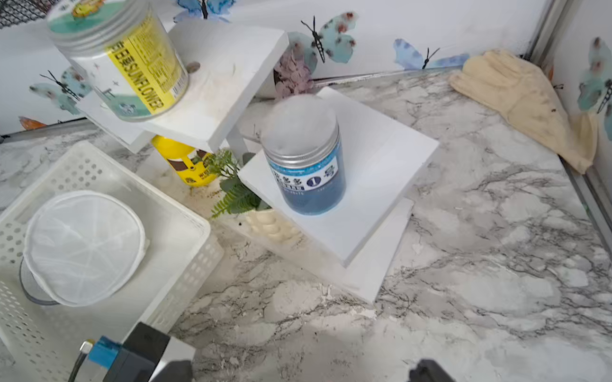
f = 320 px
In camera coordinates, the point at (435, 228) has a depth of 44.2 cm.
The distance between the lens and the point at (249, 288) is 44.2 cm.
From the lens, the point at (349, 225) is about 28.9 cm away.
